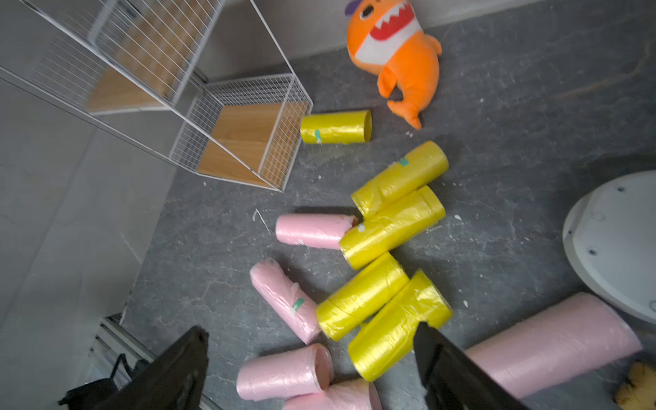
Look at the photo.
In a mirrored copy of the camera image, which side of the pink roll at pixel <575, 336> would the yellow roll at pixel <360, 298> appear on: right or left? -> right
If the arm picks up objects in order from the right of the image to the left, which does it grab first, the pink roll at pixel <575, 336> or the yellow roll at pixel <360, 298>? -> the pink roll
